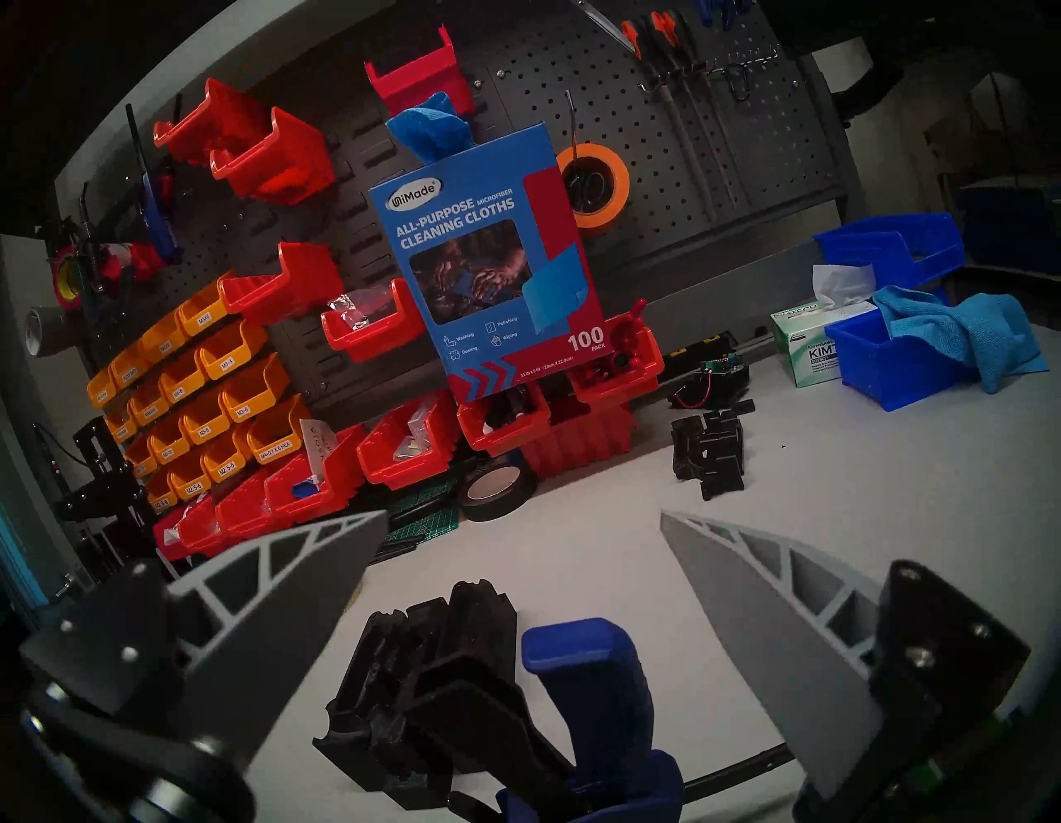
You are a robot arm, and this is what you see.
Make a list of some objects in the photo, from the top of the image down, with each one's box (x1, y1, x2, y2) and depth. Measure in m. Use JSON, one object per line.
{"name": "screwdriver", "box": [659, 8, 751, 206], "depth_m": 0.468}
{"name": "screwdriver", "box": [651, 11, 737, 209], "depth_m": 0.471}
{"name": "screwdriver", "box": [622, 20, 717, 222], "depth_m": 0.479}
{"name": "red plastic bin", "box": [364, 26, 475, 117], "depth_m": 0.408}
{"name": "red plastic bin", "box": [153, 78, 270, 167], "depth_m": 0.429}
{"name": "blue cloth", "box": [386, 92, 475, 165], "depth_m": 0.367}
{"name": "red plastic bin", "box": [210, 107, 335, 205], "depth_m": 0.440}
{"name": "orange tape roll", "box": [557, 143, 630, 238], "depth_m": 0.512}
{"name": "blue plastic bin", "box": [816, 214, 979, 412], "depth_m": 0.455}
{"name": "red plastic bin", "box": [218, 242, 344, 326], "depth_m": 0.501}
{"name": "red plastic bin", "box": [321, 278, 426, 363], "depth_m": 0.472}
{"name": "red plastic bin", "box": [567, 314, 664, 411], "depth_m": 0.465}
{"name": "red plastic bin", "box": [457, 381, 551, 457], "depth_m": 0.469}
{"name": "red plastic bin", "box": [357, 391, 460, 490], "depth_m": 0.514}
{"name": "red plastic bin", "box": [521, 397, 637, 480], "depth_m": 0.527}
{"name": "red plastic bin", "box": [264, 424, 366, 523], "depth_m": 0.537}
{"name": "black tape roll", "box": [456, 452, 538, 521], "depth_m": 0.542}
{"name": "red plastic bin", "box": [216, 469, 293, 543], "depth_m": 0.557}
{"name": "black plastic part", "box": [313, 580, 516, 810], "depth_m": 0.214}

